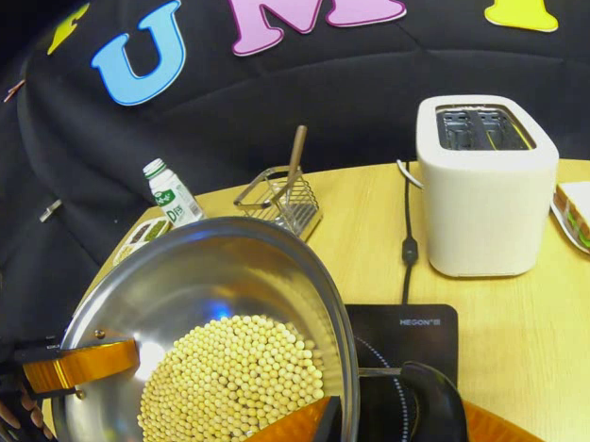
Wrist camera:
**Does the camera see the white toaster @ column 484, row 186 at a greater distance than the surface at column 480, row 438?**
Yes.

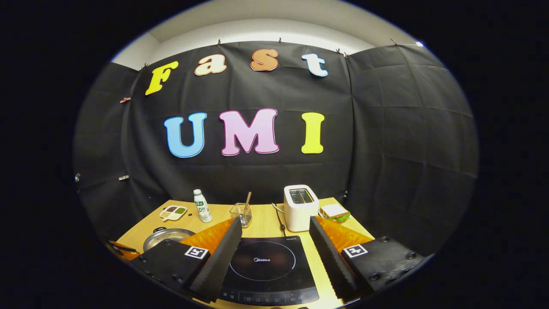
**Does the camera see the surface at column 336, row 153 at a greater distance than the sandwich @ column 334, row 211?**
Yes.

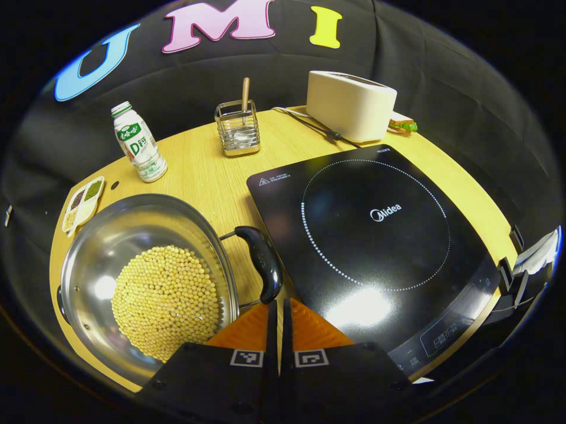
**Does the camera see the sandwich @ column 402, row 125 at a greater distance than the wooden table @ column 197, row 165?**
Yes.

